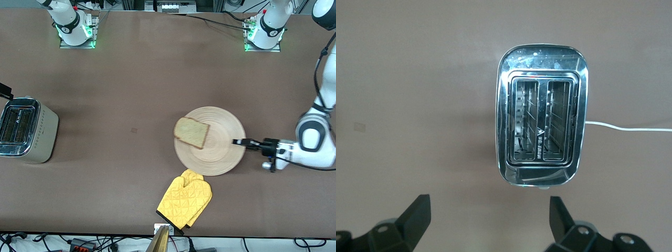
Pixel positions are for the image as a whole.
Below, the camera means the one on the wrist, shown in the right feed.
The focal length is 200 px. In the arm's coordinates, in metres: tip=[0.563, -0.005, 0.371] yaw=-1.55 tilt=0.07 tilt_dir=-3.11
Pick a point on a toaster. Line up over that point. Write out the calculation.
Toaster: at (542, 129)
Spot straight below the gripper: (497, 140)
Gap right in the image ~ 0.077 m
Gap up in the image ~ 0.020 m
Image right, in the arm's axes = (cos(yaw), sin(yaw)) = (cos(-1.55), sin(-1.55)) = (0.021, -1.000)
Image up, in the arm's axes = (-sin(yaw), cos(yaw)) = (1.000, 0.021)
Move = gap right * image right + gap up * image up = 0.077 * (0.021, -1.000) + 0.020 * (1.000, 0.021) = (0.022, -0.077) m
Goal = tip + move = (0.563, -0.005) + (0.022, -0.077) = (0.585, -0.082) m
Distance to move = sqrt(0.022**2 + (-0.077)**2) = 0.080 m
Already lined up (within 0.02 m)? 0.080 >= 0.02, so no
